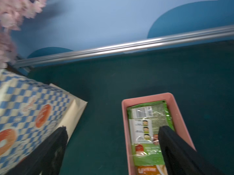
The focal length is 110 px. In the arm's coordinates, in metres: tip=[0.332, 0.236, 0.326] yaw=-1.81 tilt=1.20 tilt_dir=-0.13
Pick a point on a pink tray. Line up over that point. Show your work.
Pink tray: pixel (125, 123)
Spot straight below the gripper: (139, 165)
Offset right in the picture ≈ -0.022 m
Offset up in the picture ≈ 0.087 m
Picture right, in the arm's axes = (cos(yaw), sin(yaw)) = (cos(-1.81), sin(-1.81)) = (-0.237, -0.972)
Picture up, in the arm's axes = (-sin(yaw), cos(yaw)) = (0.972, -0.237)
Move = offset right × picture right + offset up × picture up = -0.022 × (-0.237, -0.972) + 0.087 × (0.972, -0.237) = (0.090, 0.001) m
New position = tip + move = (0.332, 0.236) + (0.090, 0.001) = (0.422, 0.237) m
Distance to move = √(0.090² + 0.001²) = 0.090 m
Lined up before moving (within 0.02 m)? 0.090 ≥ 0.02, so no
